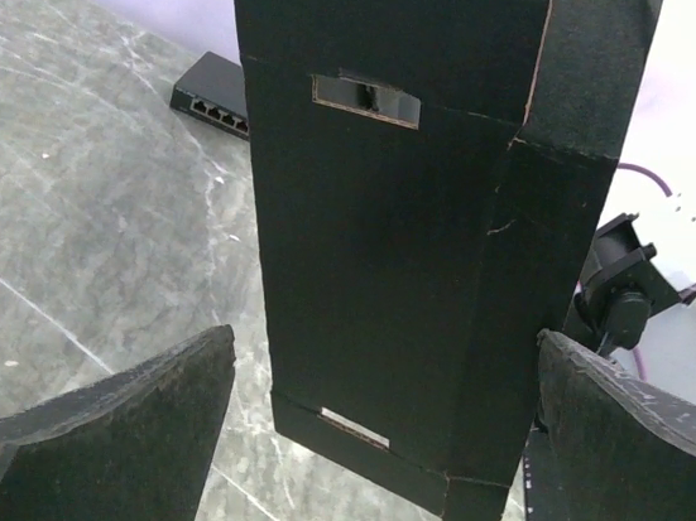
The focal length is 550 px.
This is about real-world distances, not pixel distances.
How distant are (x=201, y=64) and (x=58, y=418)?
0.567 m

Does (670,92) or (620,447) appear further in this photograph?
(670,92)

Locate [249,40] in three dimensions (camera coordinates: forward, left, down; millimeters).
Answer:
(142, 24, -55)

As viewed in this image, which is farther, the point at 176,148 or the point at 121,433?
the point at 176,148

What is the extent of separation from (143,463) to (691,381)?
2.218 ft

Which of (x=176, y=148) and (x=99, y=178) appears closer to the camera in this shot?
(x=99, y=178)

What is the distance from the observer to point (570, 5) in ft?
0.382

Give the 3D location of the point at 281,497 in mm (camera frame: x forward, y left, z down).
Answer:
(327, 39, 142)

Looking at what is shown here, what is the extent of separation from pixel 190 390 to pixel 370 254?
61 mm

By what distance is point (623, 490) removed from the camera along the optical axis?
0.280ft

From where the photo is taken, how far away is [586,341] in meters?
0.469

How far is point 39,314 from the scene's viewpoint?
35.3cm

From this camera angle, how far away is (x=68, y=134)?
0.479m

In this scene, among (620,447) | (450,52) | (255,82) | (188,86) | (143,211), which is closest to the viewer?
(620,447)

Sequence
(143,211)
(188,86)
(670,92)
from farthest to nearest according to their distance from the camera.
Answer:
1. (670,92)
2. (188,86)
3. (143,211)

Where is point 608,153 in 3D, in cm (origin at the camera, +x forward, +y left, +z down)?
(11.9, -5.9, -2.4)

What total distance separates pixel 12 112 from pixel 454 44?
0.459 m

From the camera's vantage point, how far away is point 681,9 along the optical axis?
56.9cm

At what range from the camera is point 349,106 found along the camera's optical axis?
0.139 meters

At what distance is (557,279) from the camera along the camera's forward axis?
0.138 m

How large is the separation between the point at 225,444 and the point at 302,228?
8.80 inches

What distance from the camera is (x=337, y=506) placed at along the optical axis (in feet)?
1.101

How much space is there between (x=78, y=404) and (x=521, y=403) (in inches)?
4.74
